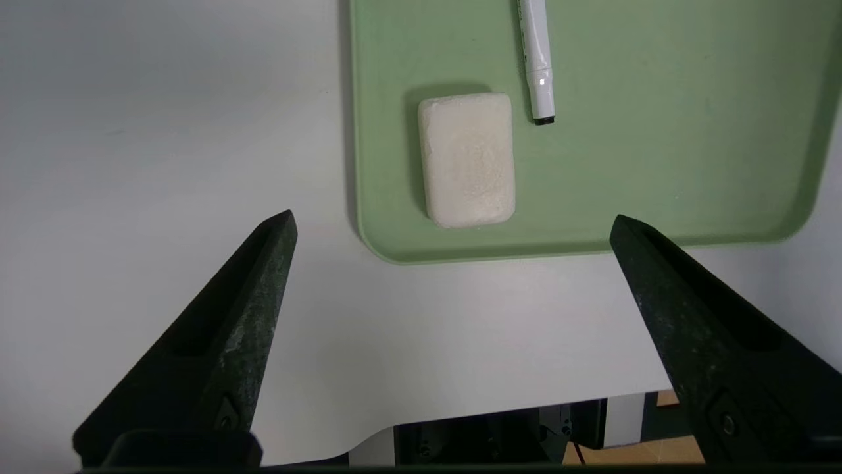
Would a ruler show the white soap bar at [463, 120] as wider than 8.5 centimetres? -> No
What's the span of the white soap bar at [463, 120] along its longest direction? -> 8.4 centimetres
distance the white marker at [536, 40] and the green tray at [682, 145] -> 15.1 centimetres
